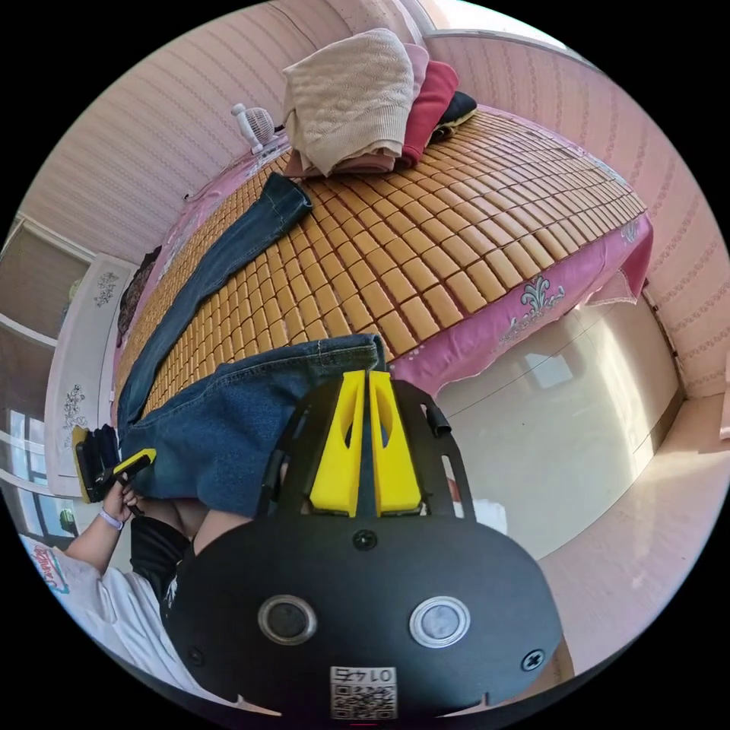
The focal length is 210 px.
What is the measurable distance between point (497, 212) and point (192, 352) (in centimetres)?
43.3

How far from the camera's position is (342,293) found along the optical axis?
0.183m

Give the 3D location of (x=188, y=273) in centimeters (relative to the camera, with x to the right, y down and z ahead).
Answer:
(-43.4, -23.9, 37.2)

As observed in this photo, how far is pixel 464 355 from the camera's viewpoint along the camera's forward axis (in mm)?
177

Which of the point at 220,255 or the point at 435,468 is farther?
the point at 220,255

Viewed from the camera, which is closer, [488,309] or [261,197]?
[488,309]

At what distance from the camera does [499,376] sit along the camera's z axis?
50.6 cm

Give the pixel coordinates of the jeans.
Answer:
(228, 426)

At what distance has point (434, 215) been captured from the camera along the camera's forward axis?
0.168m

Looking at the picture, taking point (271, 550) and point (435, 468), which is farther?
point (435, 468)

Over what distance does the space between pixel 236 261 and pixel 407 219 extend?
0.245 meters

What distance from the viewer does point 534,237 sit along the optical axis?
0.129m

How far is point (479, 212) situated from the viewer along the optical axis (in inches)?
5.91

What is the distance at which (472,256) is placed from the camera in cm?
14.5

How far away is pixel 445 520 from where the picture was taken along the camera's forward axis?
47 millimetres

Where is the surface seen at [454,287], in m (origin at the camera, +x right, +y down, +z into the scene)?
(0.066, -0.066, 0.149)

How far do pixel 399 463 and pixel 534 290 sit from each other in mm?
187

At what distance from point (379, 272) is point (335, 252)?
0.061 m
